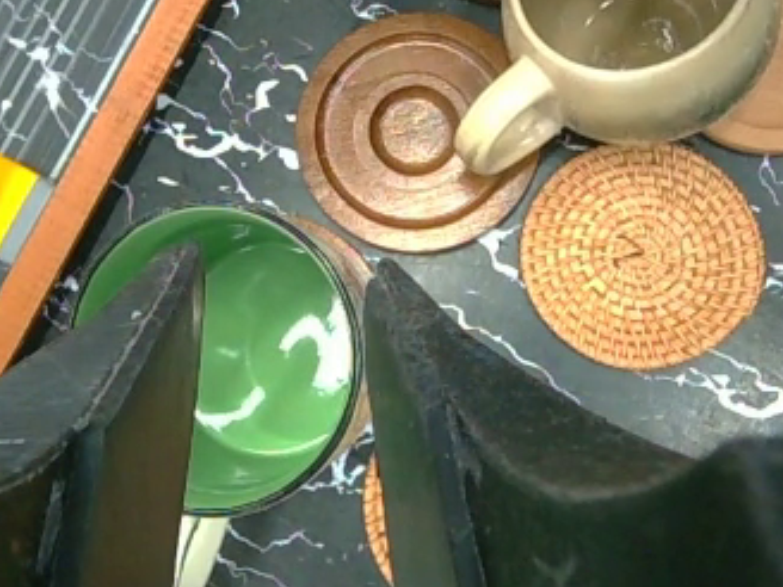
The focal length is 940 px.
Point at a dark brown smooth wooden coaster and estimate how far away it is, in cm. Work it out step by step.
Pixel: (390, 94)
Edges: (378, 23), (443, 248)
Size in the image = √((443 − 378)² + (248 − 23)²) = 234 px
Actual size ≈ 10.6 cm
Distance from the camera = focal length × actual size / size in the image = 940 × 10.6 / 234 = 42.6 cm
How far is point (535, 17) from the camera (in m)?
0.363
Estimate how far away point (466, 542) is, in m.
0.065
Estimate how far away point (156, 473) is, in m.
0.104
